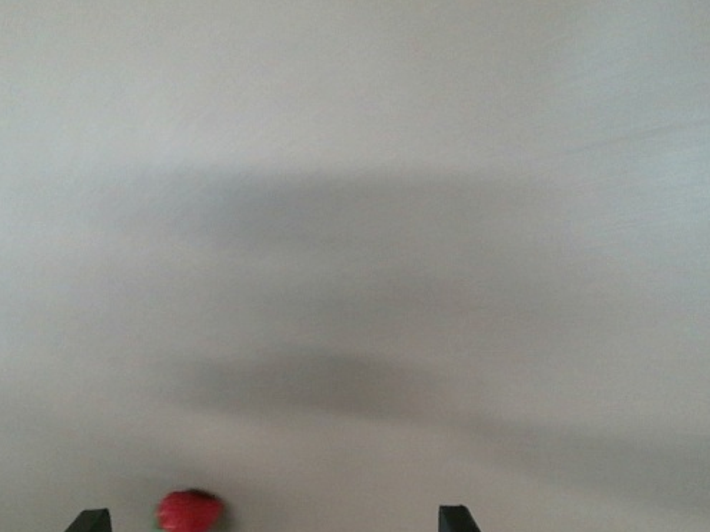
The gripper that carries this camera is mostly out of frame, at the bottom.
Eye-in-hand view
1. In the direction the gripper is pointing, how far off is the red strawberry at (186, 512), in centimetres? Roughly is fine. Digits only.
13
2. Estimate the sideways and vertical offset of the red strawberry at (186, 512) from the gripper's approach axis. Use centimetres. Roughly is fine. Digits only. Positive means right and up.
[-6, -7]
